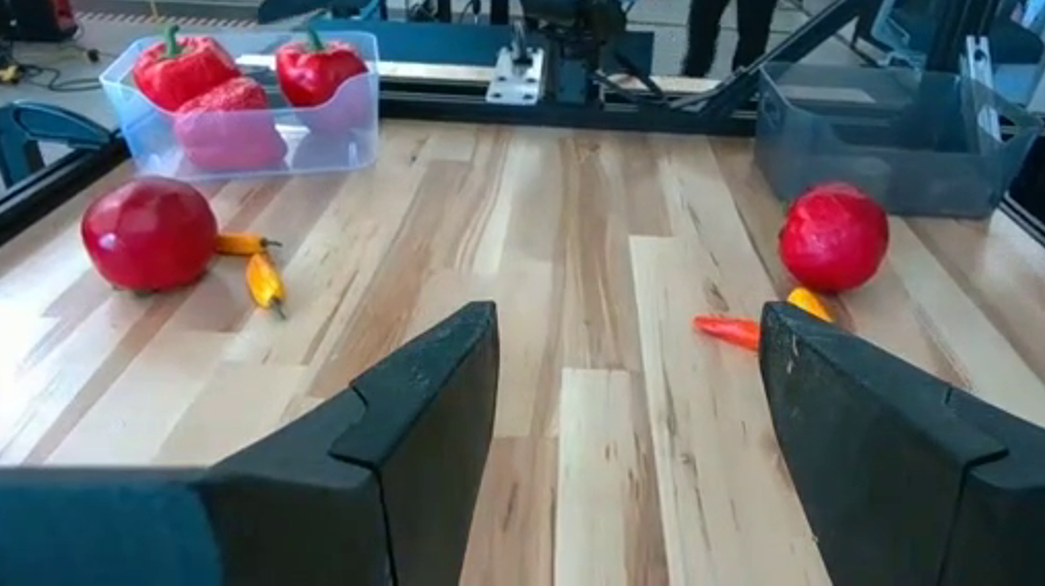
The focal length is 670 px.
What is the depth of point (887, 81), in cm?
61.0
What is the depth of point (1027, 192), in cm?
69.2
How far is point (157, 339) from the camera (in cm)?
35.8
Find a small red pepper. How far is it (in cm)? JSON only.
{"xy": [184, 67], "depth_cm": 53.0}
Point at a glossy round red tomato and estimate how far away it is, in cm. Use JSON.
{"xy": [147, 223], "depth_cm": 37.0}
